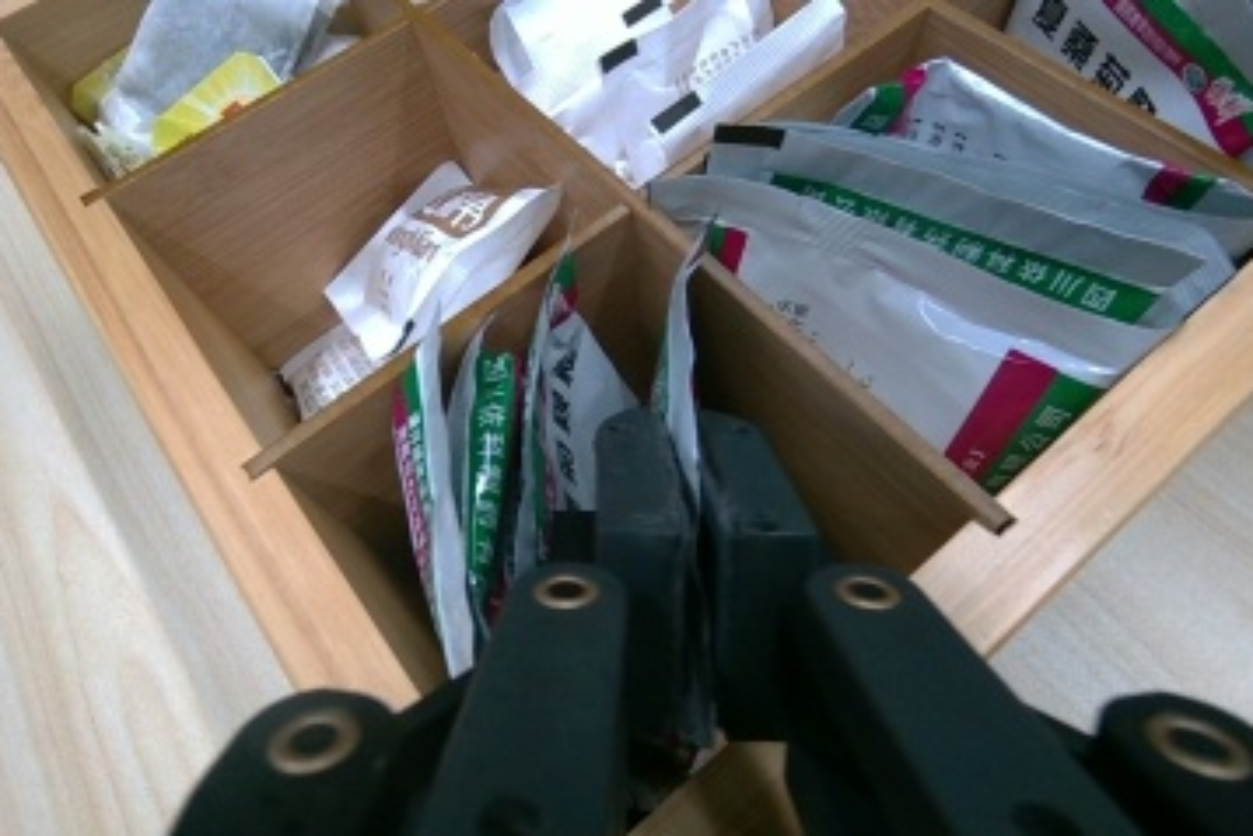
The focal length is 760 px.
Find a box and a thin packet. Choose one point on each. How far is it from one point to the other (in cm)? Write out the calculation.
Box: at (201, 246), depth ≈ 15.5 cm
Thin packet: at (1128, 271), depth ≈ 10.8 cm
Gap across the image ≈ 15.9 cm
Depth gap = 15.5 - 10.8 = 4.7 cm
Straight-line distance = sqrt(gap across the image^2 + depth gap^2) = sqrt(15.9^2 + 4.7^2) = 16.6 cm
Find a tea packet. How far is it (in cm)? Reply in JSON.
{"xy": [943, 110], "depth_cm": 13.0}
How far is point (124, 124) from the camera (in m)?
0.173
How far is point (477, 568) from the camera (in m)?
0.089
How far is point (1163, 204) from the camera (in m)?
0.115
